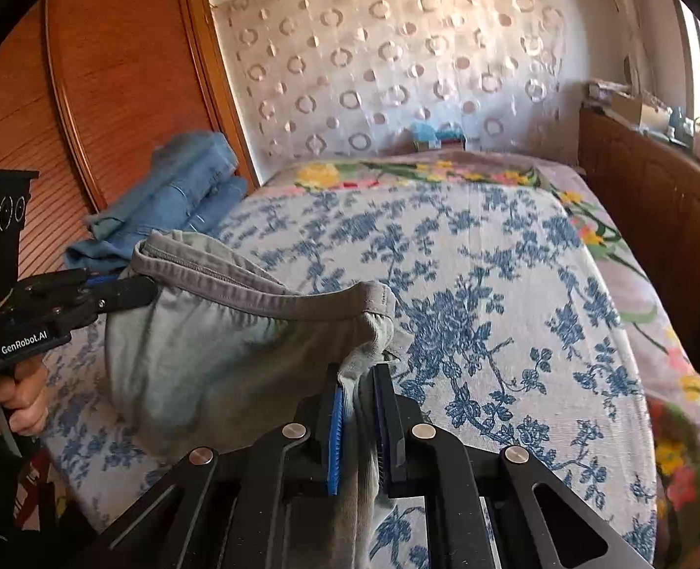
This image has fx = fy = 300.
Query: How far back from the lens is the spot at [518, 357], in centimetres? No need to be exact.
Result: I'd say 18 centimetres.
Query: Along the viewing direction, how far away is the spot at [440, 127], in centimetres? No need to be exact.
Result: Depth: 178 centimetres.
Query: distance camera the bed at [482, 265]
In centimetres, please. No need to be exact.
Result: Roughly 26 centimetres.
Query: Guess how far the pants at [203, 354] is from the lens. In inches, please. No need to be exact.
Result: Roughly 7 inches from the viewpoint.
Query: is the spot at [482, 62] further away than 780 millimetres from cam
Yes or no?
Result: yes
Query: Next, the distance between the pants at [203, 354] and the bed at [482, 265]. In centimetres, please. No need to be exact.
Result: The distance is about 24 centimetres.
